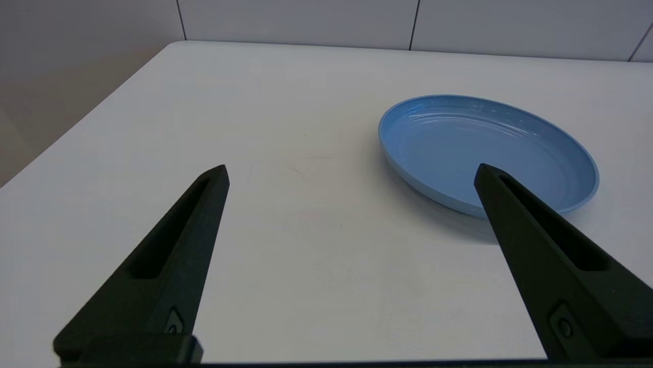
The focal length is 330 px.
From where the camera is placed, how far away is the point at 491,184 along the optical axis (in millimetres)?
111

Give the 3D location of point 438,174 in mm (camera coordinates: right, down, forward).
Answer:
(103, -13, 314)

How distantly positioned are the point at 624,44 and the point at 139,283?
2.699ft

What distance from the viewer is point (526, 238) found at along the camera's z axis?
0.09 meters

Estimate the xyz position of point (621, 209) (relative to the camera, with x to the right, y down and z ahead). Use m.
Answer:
(0.261, 0.019, 0.294)

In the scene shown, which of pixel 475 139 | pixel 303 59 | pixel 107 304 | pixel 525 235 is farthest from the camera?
pixel 303 59

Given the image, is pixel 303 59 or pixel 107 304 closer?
pixel 107 304

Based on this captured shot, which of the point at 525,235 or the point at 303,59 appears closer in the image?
the point at 525,235

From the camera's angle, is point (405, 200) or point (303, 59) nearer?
point (405, 200)

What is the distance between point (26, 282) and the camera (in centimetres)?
21.7

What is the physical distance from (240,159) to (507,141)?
0.29 meters

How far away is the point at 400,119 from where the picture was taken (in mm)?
367

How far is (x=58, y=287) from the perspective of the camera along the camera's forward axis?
0.706ft

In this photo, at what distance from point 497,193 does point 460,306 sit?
138 mm

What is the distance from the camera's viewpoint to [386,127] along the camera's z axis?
1.134 feet

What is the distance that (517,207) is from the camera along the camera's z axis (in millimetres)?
95

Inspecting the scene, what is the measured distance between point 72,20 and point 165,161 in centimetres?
44.5

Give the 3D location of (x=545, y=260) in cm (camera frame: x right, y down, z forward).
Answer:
(5.4, 1.8, 8.3)

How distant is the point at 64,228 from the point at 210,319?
14.9 centimetres

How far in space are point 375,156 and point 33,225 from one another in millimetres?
299

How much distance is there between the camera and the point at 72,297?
210 millimetres

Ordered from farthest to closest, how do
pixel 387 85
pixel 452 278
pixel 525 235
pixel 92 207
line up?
pixel 387 85
pixel 92 207
pixel 452 278
pixel 525 235

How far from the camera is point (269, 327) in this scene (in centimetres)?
20.1
